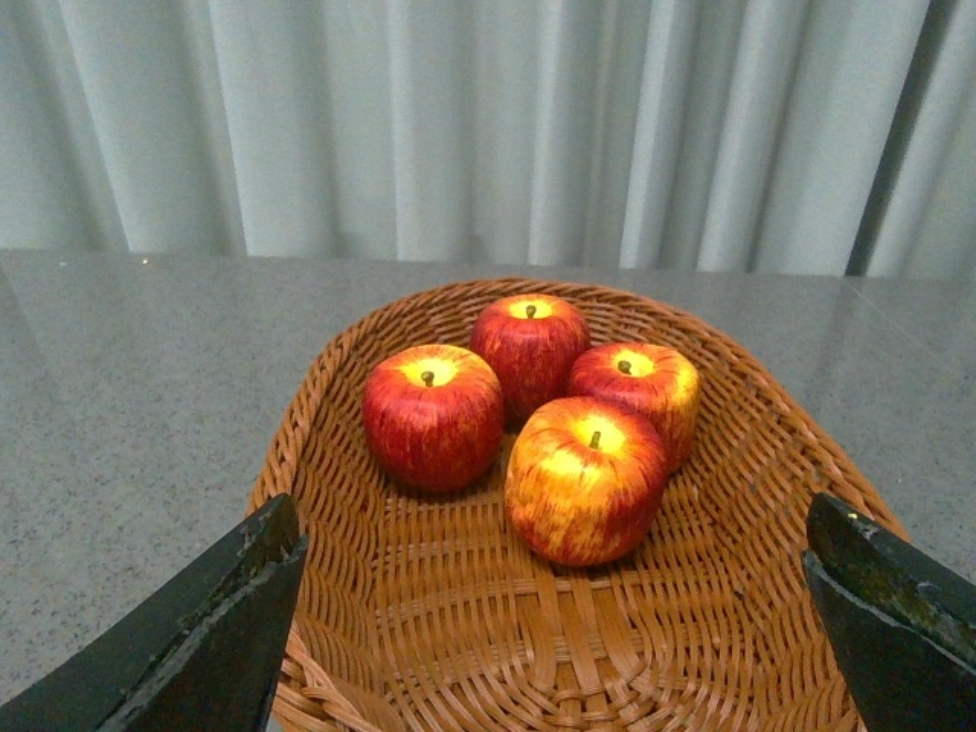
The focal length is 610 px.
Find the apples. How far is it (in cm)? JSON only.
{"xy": [587, 478], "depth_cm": 24.2}
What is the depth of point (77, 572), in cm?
28.0
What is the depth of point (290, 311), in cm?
53.5
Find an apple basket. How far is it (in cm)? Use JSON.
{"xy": [459, 642], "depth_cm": 23.8}
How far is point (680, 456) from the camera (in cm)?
31.3
